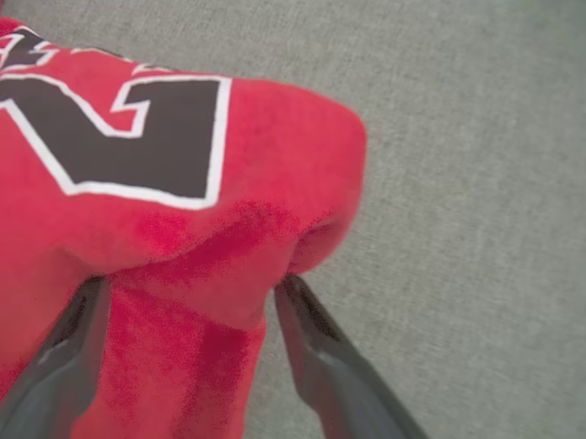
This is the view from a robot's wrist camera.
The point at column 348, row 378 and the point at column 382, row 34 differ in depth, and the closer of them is the point at column 348, row 378.
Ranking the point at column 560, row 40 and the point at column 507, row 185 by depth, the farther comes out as the point at column 560, row 40.
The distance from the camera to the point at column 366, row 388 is 7.4 cm.
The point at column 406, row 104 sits 18.8 cm from the camera.
